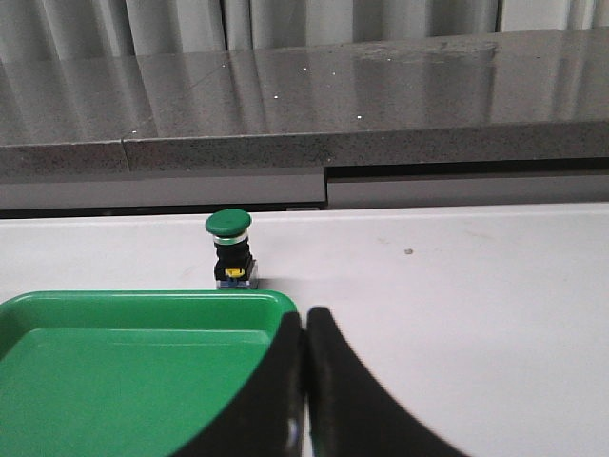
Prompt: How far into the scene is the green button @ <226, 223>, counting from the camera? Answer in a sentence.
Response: Judging by eye, the green button @ <226, 223> is 38.3 centimeters from the camera.

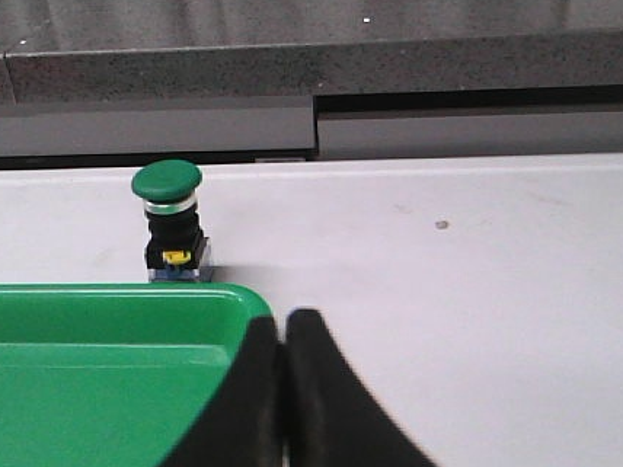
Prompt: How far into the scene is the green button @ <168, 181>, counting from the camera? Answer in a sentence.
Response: Judging by eye, the green button @ <168, 181> is 38.3 centimeters from the camera.

